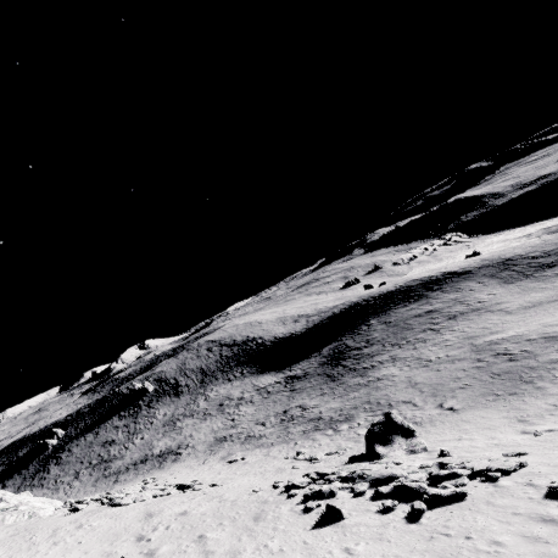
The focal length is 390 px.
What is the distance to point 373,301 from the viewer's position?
3167 inches

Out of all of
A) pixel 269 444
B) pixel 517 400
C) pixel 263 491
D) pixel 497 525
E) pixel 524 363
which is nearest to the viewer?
pixel 497 525

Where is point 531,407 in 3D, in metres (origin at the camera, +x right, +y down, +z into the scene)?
(14.57, 7.56, 24.57)

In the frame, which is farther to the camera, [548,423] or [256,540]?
[548,423]

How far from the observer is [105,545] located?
48.1 ft

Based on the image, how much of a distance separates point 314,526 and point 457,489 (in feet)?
15.1

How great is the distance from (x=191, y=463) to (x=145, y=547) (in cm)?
3422

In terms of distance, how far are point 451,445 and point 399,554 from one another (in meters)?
14.2

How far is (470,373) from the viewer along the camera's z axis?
3317cm

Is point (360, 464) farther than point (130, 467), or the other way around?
point (130, 467)

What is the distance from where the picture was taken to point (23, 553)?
602 inches

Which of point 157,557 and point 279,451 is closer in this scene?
point 157,557

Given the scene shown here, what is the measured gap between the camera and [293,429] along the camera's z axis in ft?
137

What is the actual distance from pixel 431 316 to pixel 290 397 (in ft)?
76.0

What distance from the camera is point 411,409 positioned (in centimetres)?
3175

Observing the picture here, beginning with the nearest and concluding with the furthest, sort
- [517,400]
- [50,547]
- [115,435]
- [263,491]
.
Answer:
[50,547], [263,491], [517,400], [115,435]

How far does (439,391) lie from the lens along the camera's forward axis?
32631 millimetres

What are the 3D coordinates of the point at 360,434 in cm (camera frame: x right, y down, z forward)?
(601, 1200, 3092)

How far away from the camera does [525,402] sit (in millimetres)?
25448

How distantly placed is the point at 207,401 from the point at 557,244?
6556 centimetres

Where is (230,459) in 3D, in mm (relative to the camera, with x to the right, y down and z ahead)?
(-4855, 17596, 37652)

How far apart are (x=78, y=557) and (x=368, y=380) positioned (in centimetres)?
3538

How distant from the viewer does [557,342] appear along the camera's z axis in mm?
31961
